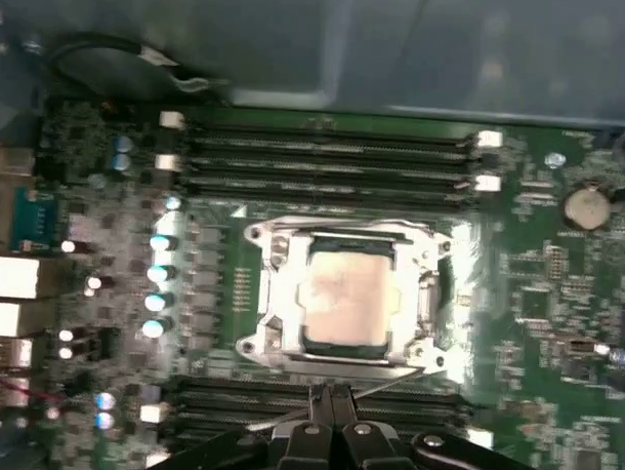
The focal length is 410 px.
the depth at the cpu @ 347,297?
=> 7.5 inches
the depth at pixel 464,230?
=> 8.0 inches
the depth at the thin metal lever @ 399,381?
=> 7.7 inches
